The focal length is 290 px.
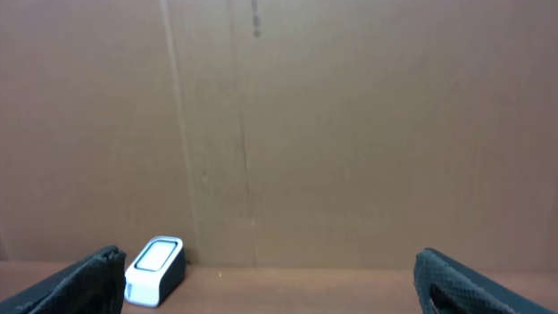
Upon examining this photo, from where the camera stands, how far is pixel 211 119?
0.63 meters

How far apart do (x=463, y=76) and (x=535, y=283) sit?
422 millimetres

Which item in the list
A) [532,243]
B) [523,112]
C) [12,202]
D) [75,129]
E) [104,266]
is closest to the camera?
[104,266]

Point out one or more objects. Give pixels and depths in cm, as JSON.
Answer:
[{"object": "cardboard wall", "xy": [351, 130], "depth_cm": 58.9}]

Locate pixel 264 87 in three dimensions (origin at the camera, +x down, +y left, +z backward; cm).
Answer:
(-14.2, 3.0, -59.6)

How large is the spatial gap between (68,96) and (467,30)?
2.805ft

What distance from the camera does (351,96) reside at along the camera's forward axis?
57.4 cm

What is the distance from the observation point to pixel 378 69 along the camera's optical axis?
1.816 ft

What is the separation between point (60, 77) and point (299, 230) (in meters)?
0.66

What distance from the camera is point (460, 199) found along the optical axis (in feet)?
1.92

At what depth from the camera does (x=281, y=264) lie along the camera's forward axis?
684 millimetres

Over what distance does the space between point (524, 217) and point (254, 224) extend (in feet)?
1.82

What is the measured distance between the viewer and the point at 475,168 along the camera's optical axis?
567mm

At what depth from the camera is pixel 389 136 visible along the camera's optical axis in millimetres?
579

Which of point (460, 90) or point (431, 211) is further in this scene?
point (431, 211)

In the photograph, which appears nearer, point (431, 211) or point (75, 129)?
point (431, 211)

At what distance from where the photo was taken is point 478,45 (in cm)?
51.7

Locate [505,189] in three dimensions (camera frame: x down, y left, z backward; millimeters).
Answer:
(64, -446, -568)
